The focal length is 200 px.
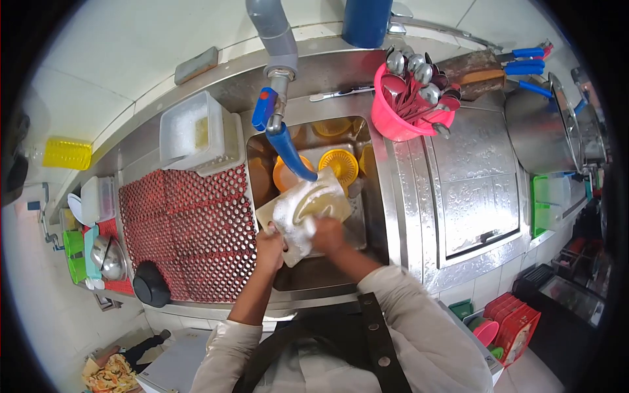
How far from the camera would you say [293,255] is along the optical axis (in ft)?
1.45

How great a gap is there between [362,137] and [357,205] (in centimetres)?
24.7

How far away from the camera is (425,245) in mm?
436

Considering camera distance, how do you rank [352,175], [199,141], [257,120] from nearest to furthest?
[257,120] < [199,141] < [352,175]

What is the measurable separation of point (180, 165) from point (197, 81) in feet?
0.60

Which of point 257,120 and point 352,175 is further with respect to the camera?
point 352,175

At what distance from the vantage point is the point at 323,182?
511 millimetres

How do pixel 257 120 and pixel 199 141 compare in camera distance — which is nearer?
pixel 257 120

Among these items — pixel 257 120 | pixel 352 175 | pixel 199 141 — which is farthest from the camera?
pixel 352 175

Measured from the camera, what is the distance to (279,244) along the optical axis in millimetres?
395

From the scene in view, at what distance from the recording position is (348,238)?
0.75 metres

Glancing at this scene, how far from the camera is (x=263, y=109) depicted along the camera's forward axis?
136 mm

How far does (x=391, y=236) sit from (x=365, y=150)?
0.998 ft

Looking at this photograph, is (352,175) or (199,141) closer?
(199,141)

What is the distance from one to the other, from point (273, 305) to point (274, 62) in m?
0.55

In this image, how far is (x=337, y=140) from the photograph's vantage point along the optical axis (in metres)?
0.69

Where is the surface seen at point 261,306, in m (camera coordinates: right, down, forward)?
(-0.098, 0.183, 0.356)

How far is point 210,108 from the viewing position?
0.30 m

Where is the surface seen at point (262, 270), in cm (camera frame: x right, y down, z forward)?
(-9.3, 11.0, 36.3)

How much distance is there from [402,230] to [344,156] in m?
0.36

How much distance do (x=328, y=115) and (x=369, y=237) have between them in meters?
0.45

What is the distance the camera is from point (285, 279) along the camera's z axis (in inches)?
21.62

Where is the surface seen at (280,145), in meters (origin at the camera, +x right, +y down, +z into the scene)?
(-0.030, -0.065, 0.184)
